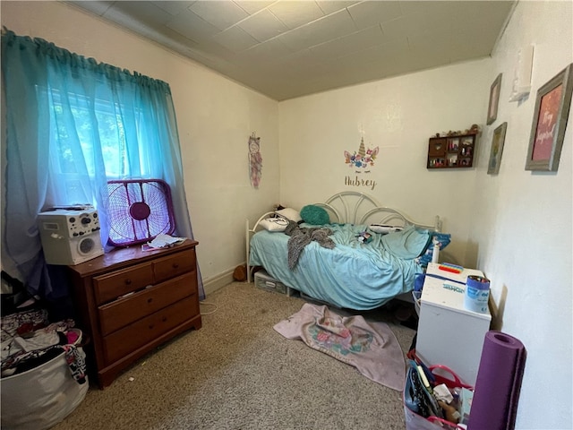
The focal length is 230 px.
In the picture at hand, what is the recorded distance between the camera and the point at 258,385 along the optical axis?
4.84 ft

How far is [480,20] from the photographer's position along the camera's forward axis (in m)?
1.63

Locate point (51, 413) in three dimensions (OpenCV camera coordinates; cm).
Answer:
(-122, 103, 121)

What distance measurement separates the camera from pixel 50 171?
4.65 feet

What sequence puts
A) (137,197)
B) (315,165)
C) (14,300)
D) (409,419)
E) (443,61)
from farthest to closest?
1. (315,165)
2. (443,61)
3. (137,197)
4. (14,300)
5. (409,419)

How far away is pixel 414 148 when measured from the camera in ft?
8.35

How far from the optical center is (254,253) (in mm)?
2695

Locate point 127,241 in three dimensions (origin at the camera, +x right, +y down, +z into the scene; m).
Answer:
(-1.20, 0.20, 1.75)

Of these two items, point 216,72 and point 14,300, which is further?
point 216,72

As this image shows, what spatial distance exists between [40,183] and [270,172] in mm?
2360

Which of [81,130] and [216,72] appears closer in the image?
[81,130]

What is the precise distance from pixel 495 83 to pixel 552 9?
3.65 feet

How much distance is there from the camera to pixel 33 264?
139cm

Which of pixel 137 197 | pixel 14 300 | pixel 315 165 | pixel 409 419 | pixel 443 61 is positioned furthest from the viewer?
pixel 315 165

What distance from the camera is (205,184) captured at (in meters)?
2.46

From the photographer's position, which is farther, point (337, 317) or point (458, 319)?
point (337, 317)

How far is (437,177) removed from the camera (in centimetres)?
246

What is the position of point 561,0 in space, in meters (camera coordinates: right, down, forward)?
(0.96, -0.75, 0.81)

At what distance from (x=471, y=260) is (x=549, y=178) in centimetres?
163

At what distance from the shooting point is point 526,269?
0.91 meters

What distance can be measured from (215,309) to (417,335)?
1.75m

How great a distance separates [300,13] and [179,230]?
191cm

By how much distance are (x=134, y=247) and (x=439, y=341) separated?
2.07 metres
